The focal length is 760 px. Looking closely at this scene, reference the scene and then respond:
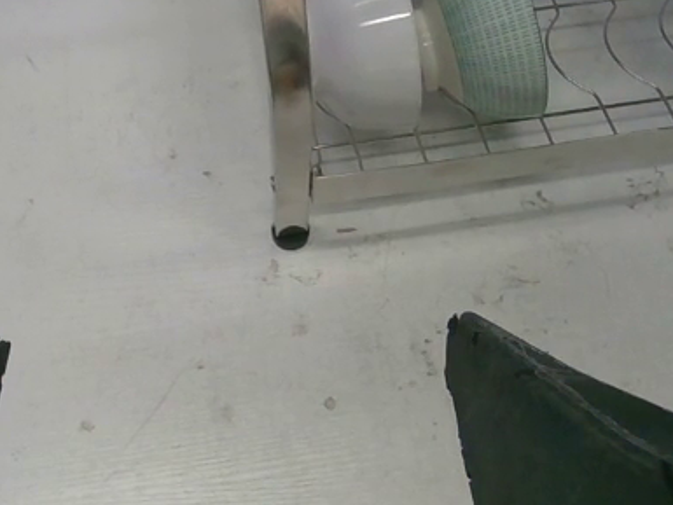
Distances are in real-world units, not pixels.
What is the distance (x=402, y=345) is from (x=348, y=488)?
0.286 feet

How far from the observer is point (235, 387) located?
42.7 centimetres

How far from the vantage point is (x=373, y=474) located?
41.3cm

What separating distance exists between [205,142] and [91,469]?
8.62 inches

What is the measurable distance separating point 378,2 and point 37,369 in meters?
0.277

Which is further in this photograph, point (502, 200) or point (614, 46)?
point (614, 46)

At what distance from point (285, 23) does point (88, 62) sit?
0.828ft

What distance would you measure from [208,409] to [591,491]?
0.352 m

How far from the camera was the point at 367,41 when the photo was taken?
15.18 inches

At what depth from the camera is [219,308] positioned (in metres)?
0.447

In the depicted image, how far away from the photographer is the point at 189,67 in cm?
52.3

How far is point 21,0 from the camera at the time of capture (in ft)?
1.772

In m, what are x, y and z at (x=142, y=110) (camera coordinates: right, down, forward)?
(-0.133, -0.097, 0.505)

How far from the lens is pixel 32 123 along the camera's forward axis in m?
0.494

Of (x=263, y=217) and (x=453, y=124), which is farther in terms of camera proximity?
(x=453, y=124)

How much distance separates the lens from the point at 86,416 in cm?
41.3

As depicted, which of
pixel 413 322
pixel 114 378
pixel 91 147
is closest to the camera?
pixel 114 378

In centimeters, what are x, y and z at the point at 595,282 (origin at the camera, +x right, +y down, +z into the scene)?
(15.2, 1.7, 47.2)

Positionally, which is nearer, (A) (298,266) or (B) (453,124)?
(A) (298,266)

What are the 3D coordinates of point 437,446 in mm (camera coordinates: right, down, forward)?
(54, 105, 422)

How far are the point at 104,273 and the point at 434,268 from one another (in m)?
0.201

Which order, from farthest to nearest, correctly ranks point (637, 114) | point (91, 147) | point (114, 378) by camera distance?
point (637, 114)
point (91, 147)
point (114, 378)

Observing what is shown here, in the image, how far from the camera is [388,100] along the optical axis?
0.404 metres
